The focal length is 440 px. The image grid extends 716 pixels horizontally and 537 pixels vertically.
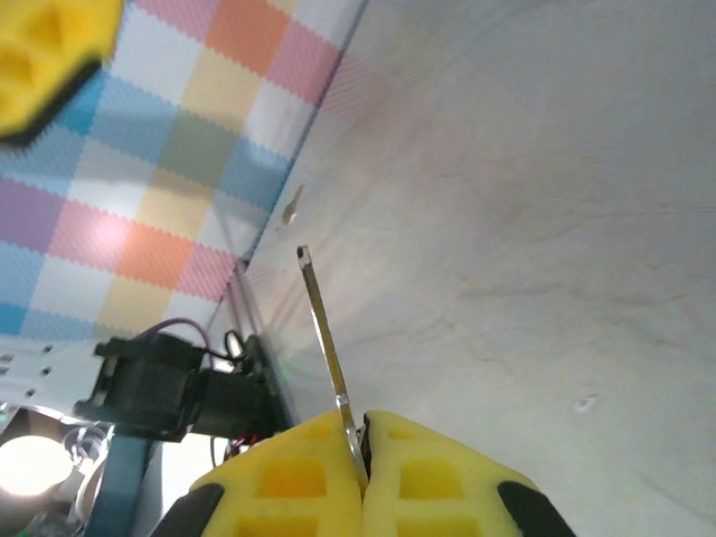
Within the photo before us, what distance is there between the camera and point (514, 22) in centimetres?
29.4

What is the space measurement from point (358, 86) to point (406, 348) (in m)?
0.342

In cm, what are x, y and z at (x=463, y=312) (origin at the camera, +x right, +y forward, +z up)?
(6.3, 24.9, -2.4)

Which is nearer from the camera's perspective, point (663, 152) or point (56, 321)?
point (663, 152)

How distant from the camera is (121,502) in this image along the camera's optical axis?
0.702 meters

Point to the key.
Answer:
(321,324)

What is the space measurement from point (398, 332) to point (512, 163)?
0.127 m

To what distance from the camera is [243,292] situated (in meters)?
0.622

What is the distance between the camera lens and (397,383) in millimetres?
277

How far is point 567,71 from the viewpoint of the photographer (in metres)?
0.240

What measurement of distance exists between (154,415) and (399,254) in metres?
0.235

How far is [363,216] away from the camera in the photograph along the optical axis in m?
0.390

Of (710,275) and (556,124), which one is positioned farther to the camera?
(556,124)

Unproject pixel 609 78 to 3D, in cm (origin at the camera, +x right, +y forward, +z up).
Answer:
(12.6, 21.5, 9.4)

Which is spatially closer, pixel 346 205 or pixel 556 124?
pixel 556 124

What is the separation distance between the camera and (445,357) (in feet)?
0.816

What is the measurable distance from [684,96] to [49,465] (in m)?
1.040

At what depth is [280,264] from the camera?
0.533 m
